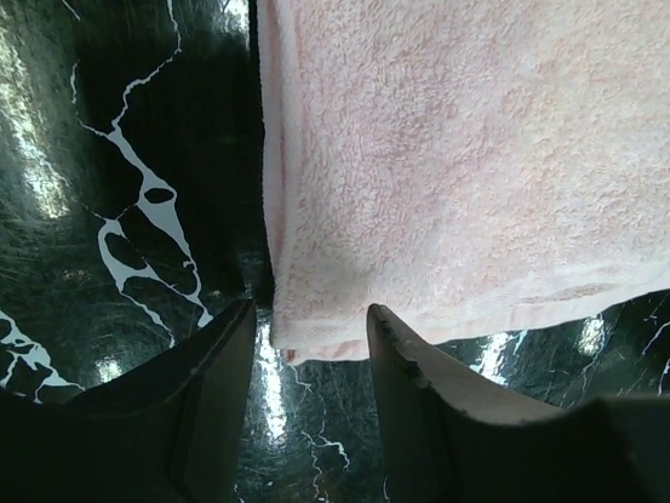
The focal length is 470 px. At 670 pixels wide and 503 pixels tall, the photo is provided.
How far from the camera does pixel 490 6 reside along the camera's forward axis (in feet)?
0.415

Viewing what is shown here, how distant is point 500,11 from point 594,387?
23.0 cm

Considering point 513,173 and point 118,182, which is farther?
point 513,173

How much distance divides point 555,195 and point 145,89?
0.137 meters

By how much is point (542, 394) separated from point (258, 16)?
0.776 ft

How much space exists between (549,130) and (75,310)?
0.157 meters

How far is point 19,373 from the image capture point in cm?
13.9

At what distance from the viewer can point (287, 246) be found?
5.44 inches

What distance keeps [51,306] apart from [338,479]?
160mm

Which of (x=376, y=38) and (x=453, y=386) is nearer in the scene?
(x=453, y=386)

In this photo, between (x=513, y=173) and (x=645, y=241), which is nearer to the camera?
(x=513, y=173)

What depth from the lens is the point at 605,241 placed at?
188 mm

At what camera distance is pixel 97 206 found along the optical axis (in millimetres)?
123

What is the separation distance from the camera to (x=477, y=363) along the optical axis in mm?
222

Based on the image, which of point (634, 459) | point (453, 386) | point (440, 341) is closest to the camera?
point (634, 459)

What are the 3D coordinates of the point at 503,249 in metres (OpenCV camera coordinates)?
(0.060, -0.001, 0.171)

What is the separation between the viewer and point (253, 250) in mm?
148

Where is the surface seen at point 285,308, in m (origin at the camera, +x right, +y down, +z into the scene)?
(-0.016, 0.018, 0.149)

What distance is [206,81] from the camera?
0.118m

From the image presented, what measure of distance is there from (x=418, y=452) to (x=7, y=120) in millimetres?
114

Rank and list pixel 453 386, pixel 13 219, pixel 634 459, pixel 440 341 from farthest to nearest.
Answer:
pixel 440 341 > pixel 13 219 > pixel 453 386 > pixel 634 459

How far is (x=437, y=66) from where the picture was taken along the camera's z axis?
12.9 cm

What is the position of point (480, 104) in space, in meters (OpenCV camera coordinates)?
(0.042, -0.043, 0.140)
